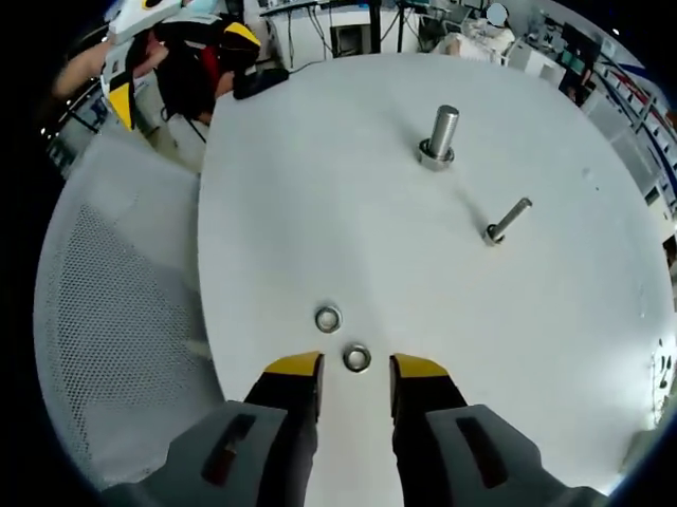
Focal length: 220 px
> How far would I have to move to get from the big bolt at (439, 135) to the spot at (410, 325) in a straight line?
Somewhere around 158 millimetres.
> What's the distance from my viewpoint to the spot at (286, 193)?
The depth is 197 millimetres.
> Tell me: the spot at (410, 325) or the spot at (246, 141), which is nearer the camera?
The spot at (410, 325), by the look of it.
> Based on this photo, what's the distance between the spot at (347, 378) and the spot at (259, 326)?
roughly 74 millimetres
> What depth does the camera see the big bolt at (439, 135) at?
I'd estimate 162 millimetres.
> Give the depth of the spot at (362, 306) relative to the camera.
It's roughly 154 millimetres from the lens.
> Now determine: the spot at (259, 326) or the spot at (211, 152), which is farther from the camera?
The spot at (211, 152).
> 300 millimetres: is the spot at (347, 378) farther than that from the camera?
No.
